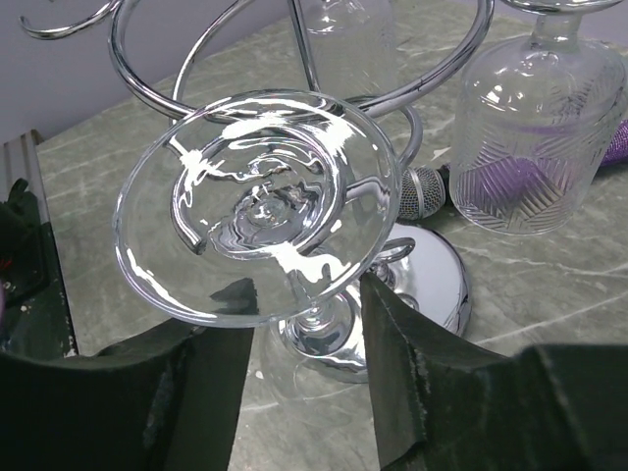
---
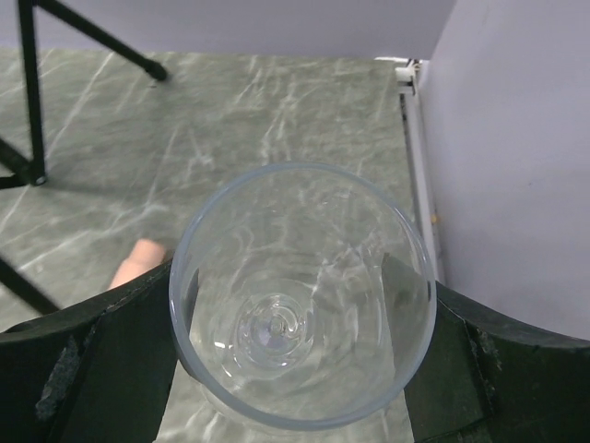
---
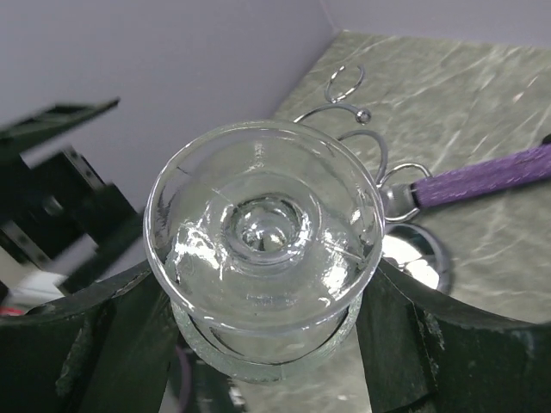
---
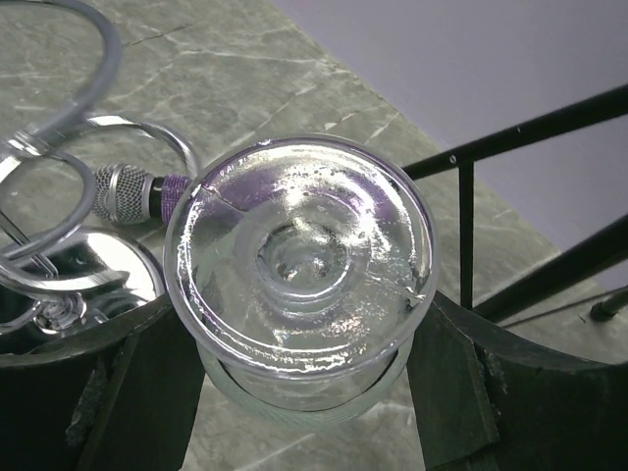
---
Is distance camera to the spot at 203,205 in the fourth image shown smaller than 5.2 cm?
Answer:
No
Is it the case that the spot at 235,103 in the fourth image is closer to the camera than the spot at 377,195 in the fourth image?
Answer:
No
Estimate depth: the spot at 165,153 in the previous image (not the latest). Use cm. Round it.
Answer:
Around 82 cm
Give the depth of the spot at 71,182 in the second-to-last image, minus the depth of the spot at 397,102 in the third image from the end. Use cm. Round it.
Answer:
-11 cm
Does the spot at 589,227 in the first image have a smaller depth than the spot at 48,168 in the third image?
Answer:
No
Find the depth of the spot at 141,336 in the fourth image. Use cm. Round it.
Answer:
Around 9 cm
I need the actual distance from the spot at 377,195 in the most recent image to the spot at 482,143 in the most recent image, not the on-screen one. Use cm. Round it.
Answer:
Around 15 cm
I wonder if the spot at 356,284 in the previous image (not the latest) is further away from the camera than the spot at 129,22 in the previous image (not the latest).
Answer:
No
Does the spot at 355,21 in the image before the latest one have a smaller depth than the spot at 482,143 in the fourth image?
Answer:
No
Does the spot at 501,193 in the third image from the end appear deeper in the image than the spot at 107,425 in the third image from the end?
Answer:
Yes
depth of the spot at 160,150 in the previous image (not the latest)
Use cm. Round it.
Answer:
Around 81 cm
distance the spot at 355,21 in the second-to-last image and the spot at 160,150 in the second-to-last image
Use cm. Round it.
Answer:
Around 56 cm
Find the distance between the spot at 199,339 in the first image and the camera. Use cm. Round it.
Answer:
Around 9 cm
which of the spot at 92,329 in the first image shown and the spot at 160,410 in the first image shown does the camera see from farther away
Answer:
The spot at 92,329 in the first image shown
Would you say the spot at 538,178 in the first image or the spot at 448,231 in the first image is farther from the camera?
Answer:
The spot at 448,231 in the first image
